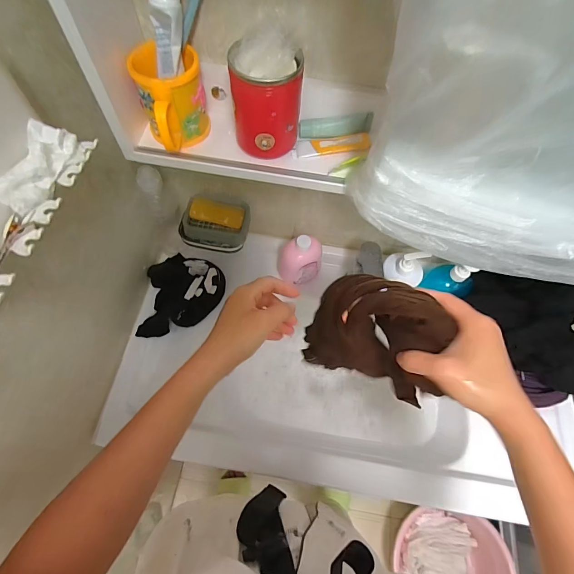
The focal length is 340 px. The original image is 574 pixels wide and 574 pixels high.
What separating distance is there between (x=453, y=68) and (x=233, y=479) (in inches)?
55.18

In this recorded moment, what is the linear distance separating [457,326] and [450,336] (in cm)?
1.2

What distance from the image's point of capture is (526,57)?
239 mm

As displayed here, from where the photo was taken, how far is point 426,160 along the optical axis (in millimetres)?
347

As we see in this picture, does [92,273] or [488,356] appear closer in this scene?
[488,356]

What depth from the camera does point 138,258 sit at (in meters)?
0.681

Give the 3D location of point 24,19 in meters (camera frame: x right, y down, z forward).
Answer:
(-0.267, -0.273, 0.344)

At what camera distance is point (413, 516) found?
3.841 feet

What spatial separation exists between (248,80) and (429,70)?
0.199 m

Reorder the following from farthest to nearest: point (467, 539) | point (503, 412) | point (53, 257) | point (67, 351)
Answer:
point (467, 539), point (67, 351), point (53, 257), point (503, 412)

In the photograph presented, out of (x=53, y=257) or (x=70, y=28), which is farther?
(x=53, y=257)

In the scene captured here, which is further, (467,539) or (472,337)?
(467,539)

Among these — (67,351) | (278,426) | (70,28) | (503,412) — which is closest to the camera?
(503,412)

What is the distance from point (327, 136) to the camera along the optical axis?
47.4 cm

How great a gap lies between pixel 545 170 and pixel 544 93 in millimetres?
100

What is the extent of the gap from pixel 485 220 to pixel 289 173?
252 mm

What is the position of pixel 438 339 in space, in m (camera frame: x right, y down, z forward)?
(0.155, 0.054, 0.345)

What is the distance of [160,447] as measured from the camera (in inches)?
12.78

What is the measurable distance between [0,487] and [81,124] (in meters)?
0.465

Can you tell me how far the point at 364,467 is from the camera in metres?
0.687

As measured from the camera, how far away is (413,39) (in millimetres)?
261

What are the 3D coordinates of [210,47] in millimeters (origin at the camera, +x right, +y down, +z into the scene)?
(-99, -310, 437)

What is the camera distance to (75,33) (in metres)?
0.333
